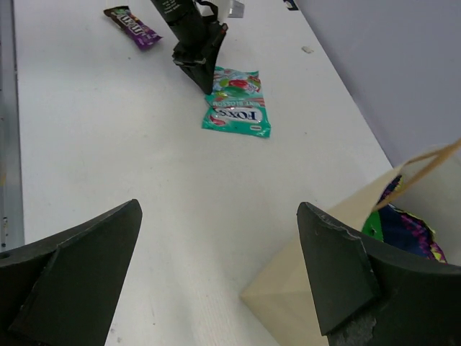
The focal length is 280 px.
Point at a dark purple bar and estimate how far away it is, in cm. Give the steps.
Location: (133, 25)
Edge pixels: (124, 32), (138, 18)
Apparent span = sqrt((138 - 124)**2 + (32 - 18)**2) = 20 px
Actual span ~ 4.5 cm
Distance = focal length * actual span / apparent span = 280 * 4.5 / 20 = 63.0 cm
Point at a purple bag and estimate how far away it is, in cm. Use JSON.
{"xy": [406, 231], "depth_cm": 31.6}
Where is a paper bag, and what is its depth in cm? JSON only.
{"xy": [288, 288], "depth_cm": 28.6}
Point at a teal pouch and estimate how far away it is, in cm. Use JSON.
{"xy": [237, 108], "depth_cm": 59.1}
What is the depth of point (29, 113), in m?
0.50
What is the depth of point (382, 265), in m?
0.07
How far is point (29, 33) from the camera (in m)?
0.58
